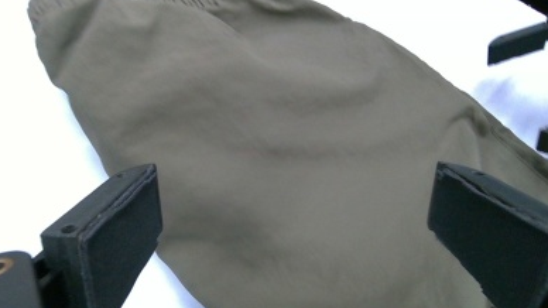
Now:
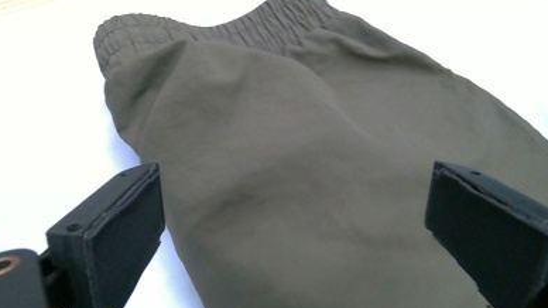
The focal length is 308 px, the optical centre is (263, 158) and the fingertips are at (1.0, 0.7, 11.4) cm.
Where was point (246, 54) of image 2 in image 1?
[156, 4]
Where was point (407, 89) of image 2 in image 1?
[311, 35]
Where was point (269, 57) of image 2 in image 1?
[177, 7]
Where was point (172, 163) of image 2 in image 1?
[95, 93]
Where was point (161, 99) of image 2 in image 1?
[83, 43]
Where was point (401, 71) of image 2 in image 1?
[307, 21]
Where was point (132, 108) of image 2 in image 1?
[61, 57]
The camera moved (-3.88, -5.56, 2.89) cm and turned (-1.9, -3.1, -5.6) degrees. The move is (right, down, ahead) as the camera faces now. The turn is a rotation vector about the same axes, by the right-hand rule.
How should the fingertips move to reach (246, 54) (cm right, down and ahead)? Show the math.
In image 1: (156, 4)
Lens distortion: small
Corrected for the turn = (156, 4) rotated by (1.9, 3.1, 5.6) degrees = (189, -15)
Shift in y = -15 - 54 = -69 px
Pixels from centre = -15 - 158 = -173 px
Depth = (focal length * move down - pixels from centre * move ahead) / shift = (308 * (-5.56) - (-173) * 2.89) / (-69) = (-1712.48 - (-499.97)) / (-69) = -1212.51 / (-69) = 17.6 cm
Right of the camera = (x - centre x) * depth / focal length = (246 - 263) * 17.6 / 308 = -1.0 cm
Down from the camera = (y - centre y) * depth / focal length = (54 - 158) * 17.6 / 308 = -5.9 cm
Offset = (right, down, depth) - fingertips = (-1.0, -5.9, 17.6) - (1.0, 0.7, 11.4) = (-2.0, -6.6, 6.2) cm
Is that point where the fingertips would close? no
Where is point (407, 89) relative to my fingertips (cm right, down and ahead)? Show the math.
In image 1: (311, 35)
Lens distortion: small
Corrected for the turn = (311, 35) rotated by (1.9, 3.1, 5.6) degrees = (342, 28)
Shift in x = 342 - 407 = -65 px
Pixels from centre = 342 - 263 = 79 px
Depth = (focal length * move right - pixels from centre * move ahead) / shift = (308 * (-3.88) - 79 * 2.89) / (-65) = (-1195.04 - 228.31) / (-65) = -1423.35 / (-65) = 21.9 cm
Right of the camera = (x - centre x) * depth / focal length = (407 - 263) * 21.9 / 308 = 10.2 cm
Down from the camera = (y - centre y) * depth / focal length = (89 - 158) * 21.9 / 308 = -4.9 cm
Offset = (right, down, depth) - fingertips = (10.2, -4.9, 21.9) - (1.0, 0.7, 11.4) = (9.2, -5.6, 10.5) cm
Is that point where the fingertips would close? no
